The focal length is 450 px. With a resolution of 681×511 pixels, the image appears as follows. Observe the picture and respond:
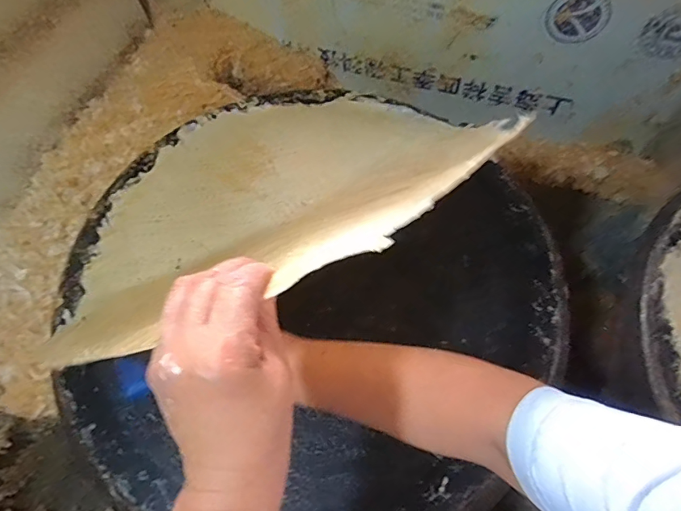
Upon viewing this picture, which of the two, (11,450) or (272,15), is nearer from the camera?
(11,450)

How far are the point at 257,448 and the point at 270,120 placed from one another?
56.9 cm

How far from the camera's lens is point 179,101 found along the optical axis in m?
0.793

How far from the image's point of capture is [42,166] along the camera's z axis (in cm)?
76.6

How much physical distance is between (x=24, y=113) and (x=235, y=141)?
360 mm

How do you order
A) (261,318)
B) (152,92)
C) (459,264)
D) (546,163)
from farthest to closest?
(546,163)
(152,92)
(459,264)
(261,318)

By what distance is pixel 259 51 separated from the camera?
0.907 meters

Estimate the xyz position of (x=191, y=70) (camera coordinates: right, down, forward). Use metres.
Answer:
(-0.267, -0.332, 0.811)

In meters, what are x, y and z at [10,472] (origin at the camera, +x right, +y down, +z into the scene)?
(-0.561, 0.369, 0.770)

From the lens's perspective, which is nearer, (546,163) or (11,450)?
(11,450)

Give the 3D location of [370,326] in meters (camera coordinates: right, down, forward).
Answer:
(0.036, 0.084, 0.533)

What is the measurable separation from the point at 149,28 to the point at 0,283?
56.6 centimetres

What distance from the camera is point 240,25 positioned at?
902mm

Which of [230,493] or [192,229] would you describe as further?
[192,229]

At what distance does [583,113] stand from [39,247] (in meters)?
1.007

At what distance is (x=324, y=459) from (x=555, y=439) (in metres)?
0.265

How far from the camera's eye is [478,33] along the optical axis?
80.6 cm

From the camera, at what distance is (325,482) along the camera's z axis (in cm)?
47.3

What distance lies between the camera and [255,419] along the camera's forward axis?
20.5 cm

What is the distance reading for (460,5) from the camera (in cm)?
76.9

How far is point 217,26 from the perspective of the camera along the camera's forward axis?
0.857 metres

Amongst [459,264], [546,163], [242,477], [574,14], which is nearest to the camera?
[242,477]

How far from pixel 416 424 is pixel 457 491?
0.157 meters
